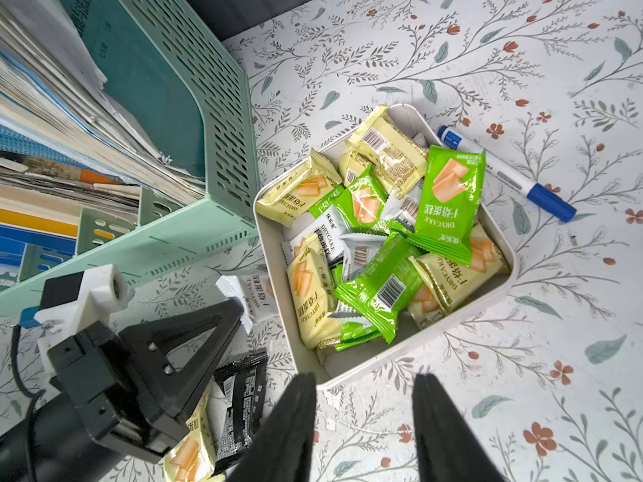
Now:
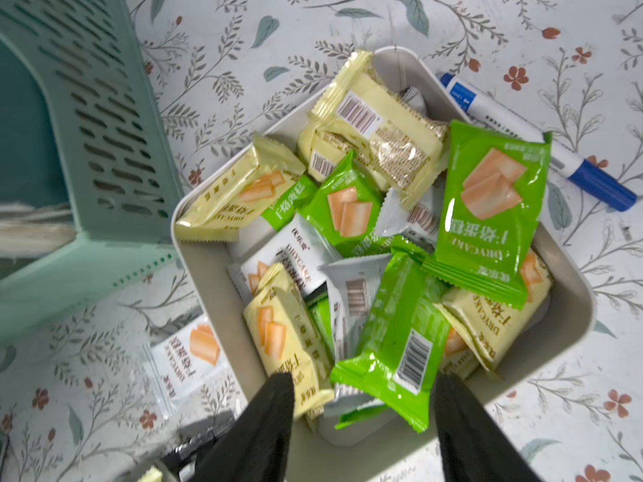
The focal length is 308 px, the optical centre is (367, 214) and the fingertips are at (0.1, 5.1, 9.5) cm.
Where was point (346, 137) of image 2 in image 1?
[367, 156]
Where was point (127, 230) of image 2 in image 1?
[228, 203]
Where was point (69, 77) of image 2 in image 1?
[214, 117]
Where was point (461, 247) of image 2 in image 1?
[431, 223]
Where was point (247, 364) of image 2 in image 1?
[284, 305]
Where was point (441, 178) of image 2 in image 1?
[422, 180]
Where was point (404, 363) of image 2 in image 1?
[383, 290]
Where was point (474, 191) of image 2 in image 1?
[439, 185]
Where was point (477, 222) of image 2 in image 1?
[440, 205]
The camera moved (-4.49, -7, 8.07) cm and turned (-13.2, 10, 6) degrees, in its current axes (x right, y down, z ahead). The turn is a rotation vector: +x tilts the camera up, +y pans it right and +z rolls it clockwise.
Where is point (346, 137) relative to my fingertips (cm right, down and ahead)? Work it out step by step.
In image 1: (367, 156)
Lens distortion: small
Corrected for the turn = (367, 156) rotated by (13.2, -10, -6) degrees = (300, 79)
Shift in y = 79 − 137 = -58 px
Pixels from centre = 79 − 214 = -135 px
Depth = (focal length × move down − pixels from centre × move ahead) / shift = (308 × (-7) − (-135) × 8.07) / (-58) = (-2156 − (-1089.45)) / (-58) = -1066.55 / (-58) = 18.4 cm
Right of the camera ≈ -1.2 cm
Down from the camera ≈ -4.3 cm
Offset = (right, down, depth) − fingertips = (-1.2, -4.3, 18.4) − (0.1, 5.1, 9.5) = (-1.3, -9.4, 8.9) cm
Would the fingertips close on that exact spot? no
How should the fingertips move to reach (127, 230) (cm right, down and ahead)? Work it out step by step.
In image 1: (228, 203)
Lens distortion: small
Corrected for the turn = (228, 203) rotated by (13.2, -10, -6) degrees = (146, 145)
Shift in y = 145 − 230 = -85 px
Pixels from centre = 145 − 214 = -69 px
Depth = (focal length × move down − pixels from centre × move ahead) / shift = (308 × (-7) − (-69) × 8.07) / (-85) = (-2156 − (-556.83)) / (-85) = -1599.17 / (-85) = 18.8 cm
Right of the camera = (x − centre x) × depth / focal length = (127 − 367) × 18.8 / 308 = -14.6 cm
Down from the camera = (y − centre y) × depth / focal length = (230 − 214) × 18.8 / 308 = 1.0 cm
Offset = (right, down, depth) − fingertips = (-14.6, 1.0, 18.8) − (0.1, 5.1, 9.5) = (-14.7, -4.1, 9.3) cm
Would the fingertips close on that exact spot? no
